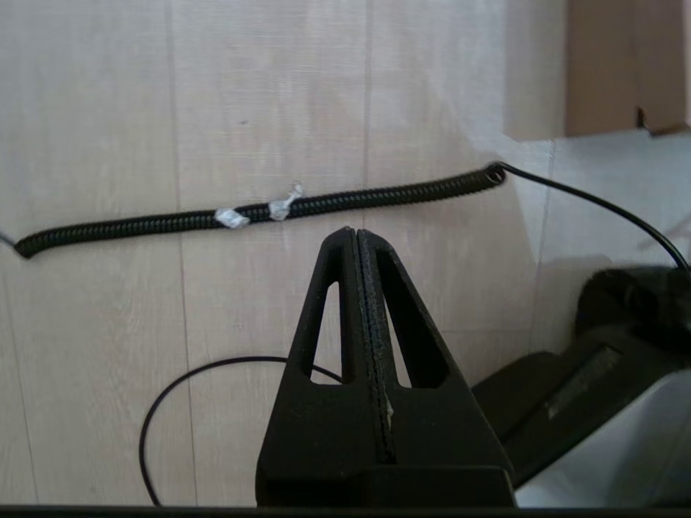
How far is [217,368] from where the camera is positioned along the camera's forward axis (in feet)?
1.812

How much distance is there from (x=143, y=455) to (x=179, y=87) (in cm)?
44.4

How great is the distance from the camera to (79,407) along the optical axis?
0.551 meters

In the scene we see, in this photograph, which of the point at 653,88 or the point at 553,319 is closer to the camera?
the point at 653,88

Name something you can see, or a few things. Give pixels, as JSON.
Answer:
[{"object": "coiled black cable", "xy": [256, 211]}]

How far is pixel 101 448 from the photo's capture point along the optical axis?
1.856ft

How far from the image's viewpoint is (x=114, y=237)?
0.497 meters

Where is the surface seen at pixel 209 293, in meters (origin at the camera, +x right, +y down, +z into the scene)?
(-0.158, 0.040, 0.532)

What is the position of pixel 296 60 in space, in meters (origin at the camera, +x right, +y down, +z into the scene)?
(-0.051, -0.203, 0.478)

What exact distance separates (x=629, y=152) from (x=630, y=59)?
0.424 feet

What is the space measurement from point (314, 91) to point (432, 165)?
14.8 cm

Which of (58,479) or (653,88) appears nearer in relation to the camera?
(653,88)

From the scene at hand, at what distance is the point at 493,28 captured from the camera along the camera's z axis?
19.01 inches

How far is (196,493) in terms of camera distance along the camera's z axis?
589 millimetres

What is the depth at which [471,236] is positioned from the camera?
0.535 meters

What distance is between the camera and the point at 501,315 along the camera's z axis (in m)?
0.561

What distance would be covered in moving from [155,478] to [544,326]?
51.8 centimetres
